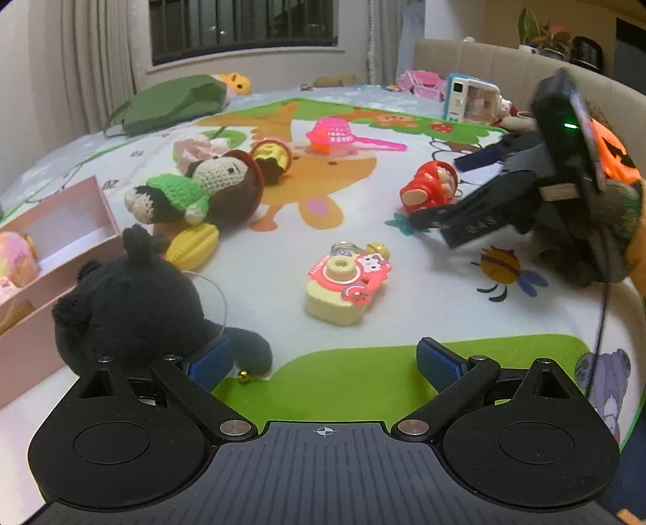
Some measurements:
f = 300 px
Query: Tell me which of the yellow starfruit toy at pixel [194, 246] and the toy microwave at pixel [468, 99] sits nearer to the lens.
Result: The yellow starfruit toy
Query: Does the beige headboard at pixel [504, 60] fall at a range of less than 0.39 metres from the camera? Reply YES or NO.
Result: NO
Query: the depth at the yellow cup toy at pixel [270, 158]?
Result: 33.1 centimetres
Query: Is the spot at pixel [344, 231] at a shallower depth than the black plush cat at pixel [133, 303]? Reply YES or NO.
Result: NO
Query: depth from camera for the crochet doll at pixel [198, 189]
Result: 23.7 centimetres
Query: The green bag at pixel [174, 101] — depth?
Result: 72.9 centimetres
